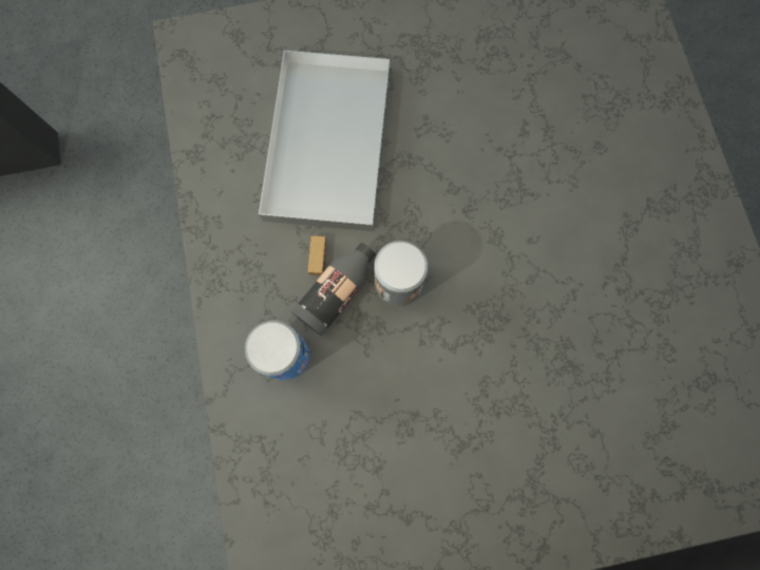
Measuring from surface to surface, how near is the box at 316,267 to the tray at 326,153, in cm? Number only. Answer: 2.2
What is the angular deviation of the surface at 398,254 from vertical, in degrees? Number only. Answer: 90
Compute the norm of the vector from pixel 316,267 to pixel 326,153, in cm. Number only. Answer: 20.2
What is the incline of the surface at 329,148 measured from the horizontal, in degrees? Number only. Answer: 0
